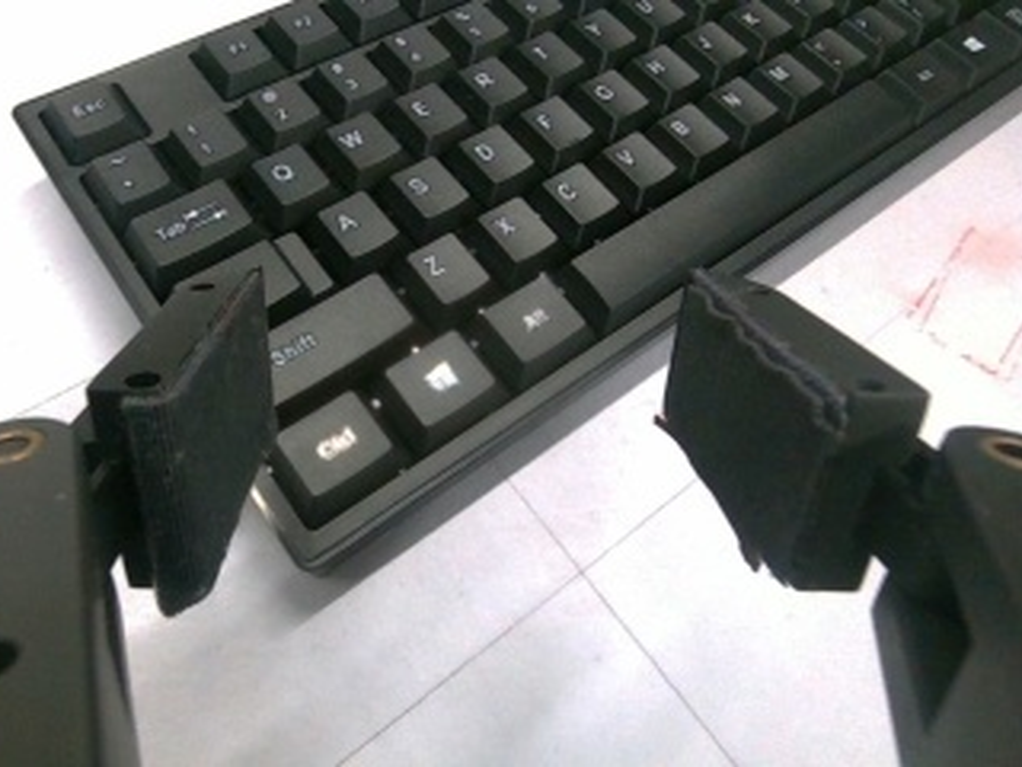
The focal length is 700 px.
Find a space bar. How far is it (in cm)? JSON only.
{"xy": [624, 276], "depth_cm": 14.7}
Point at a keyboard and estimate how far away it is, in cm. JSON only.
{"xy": [477, 167], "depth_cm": 15.6}
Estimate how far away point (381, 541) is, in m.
0.135
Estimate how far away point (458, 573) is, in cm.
13.3
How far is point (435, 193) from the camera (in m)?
0.151
